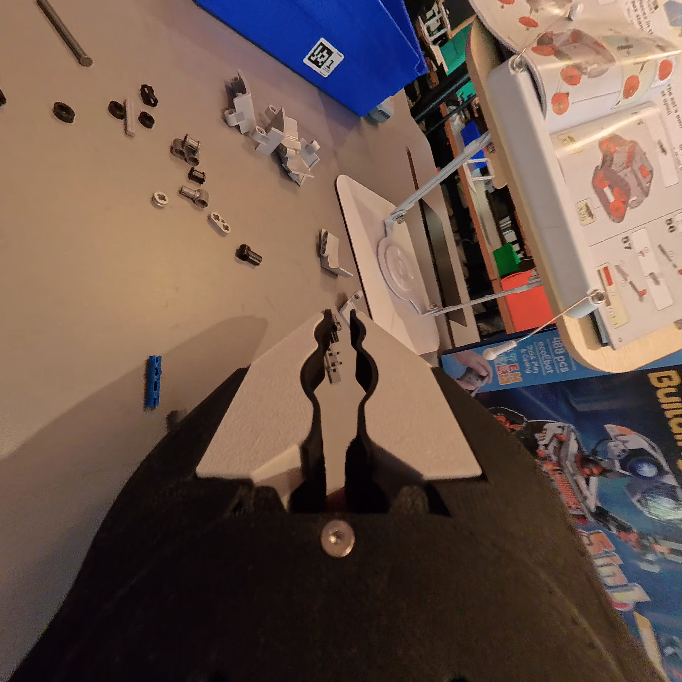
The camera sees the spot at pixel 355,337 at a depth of 5.0 inches.
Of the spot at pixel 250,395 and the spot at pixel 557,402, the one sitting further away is the spot at pixel 557,402.
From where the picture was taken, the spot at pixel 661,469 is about 10.1 inches away.
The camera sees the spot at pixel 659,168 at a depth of 9.7 inches.
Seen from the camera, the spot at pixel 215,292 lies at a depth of 7.0 inches.
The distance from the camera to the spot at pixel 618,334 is 9.4 inches.
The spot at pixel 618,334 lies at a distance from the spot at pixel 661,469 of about 5.3 inches.
